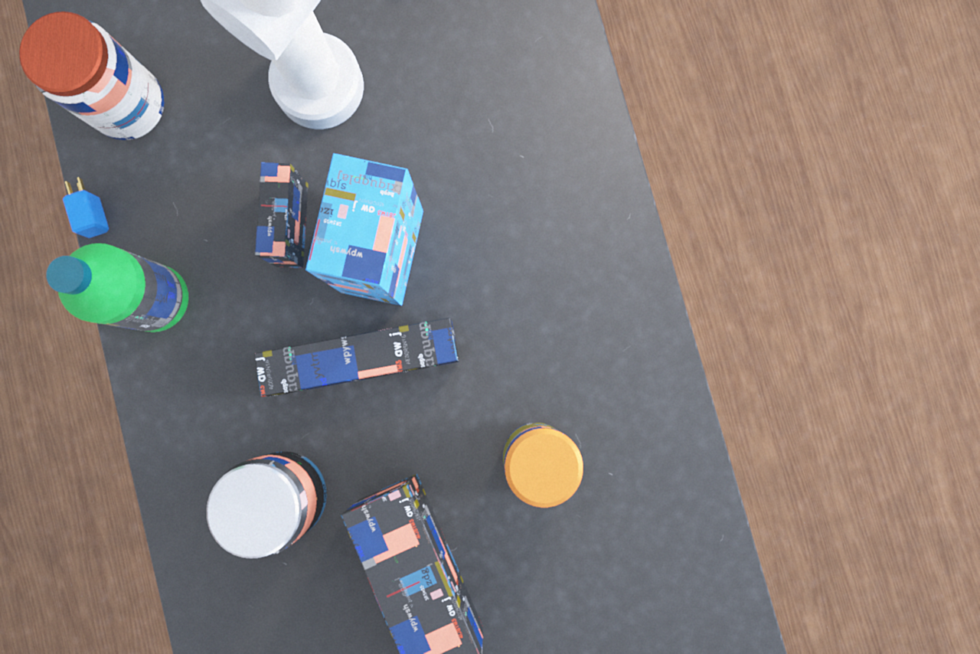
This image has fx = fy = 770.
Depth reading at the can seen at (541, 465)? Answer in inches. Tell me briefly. Looks like 25.5 inches.
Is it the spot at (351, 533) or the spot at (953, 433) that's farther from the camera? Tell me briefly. The spot at (953, 433), by depth.
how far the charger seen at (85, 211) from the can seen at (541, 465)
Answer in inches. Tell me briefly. 20.1 inches
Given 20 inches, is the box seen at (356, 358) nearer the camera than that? no
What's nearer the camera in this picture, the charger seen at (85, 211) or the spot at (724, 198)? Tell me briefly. The nearer one is the charger seen at (85, 211).
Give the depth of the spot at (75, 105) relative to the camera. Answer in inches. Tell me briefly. Approximately 27.2 inches.
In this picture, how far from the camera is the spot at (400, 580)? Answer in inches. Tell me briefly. That's 26.3 inches.
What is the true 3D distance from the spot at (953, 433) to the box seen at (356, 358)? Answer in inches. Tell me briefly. 46.1 inches
